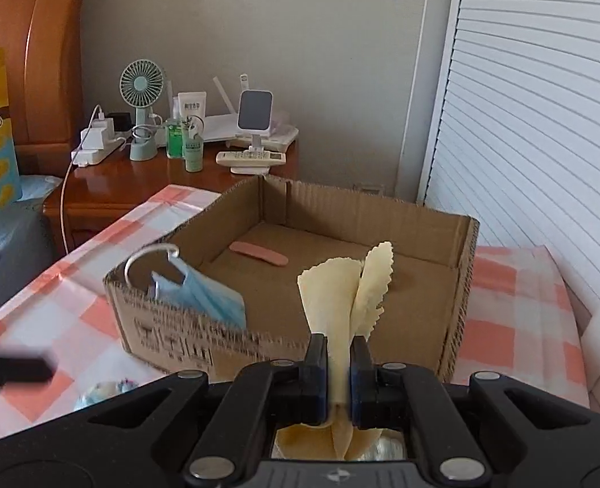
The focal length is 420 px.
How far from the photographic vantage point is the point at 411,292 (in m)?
0.402

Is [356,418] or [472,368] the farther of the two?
[472,368]

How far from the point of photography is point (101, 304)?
1.267 feet

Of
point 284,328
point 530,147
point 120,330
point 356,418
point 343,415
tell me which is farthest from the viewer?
point 530,147

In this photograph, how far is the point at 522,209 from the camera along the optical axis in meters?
0.580

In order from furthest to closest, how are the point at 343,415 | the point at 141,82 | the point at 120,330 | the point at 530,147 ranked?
1. the point at 141,82
2. the point at 530,147
3. the point at 120,330
4. the point at 343,415

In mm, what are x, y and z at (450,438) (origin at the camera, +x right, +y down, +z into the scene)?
(25, 33, 63)

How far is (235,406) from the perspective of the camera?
0.076 meters

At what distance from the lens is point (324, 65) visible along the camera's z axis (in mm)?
965

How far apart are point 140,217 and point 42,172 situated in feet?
1.654

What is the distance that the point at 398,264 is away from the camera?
0.443 m

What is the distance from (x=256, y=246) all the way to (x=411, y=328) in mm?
190

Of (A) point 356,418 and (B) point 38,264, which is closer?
(A) point 356,418

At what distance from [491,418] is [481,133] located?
2.501 feet

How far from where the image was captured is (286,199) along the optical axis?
19.23 inches

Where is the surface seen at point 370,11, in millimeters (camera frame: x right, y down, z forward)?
(158, -553, 891)

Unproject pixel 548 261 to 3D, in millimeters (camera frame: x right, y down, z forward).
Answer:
(320, 22, 481)

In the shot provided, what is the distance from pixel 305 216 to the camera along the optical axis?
1.610 ft

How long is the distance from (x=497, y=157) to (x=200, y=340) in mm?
603

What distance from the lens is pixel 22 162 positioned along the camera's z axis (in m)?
0.826

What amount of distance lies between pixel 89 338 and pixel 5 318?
0.106 meters

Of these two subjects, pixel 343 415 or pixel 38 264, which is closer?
pixel 343 415

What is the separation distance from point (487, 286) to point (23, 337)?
18.94 inches
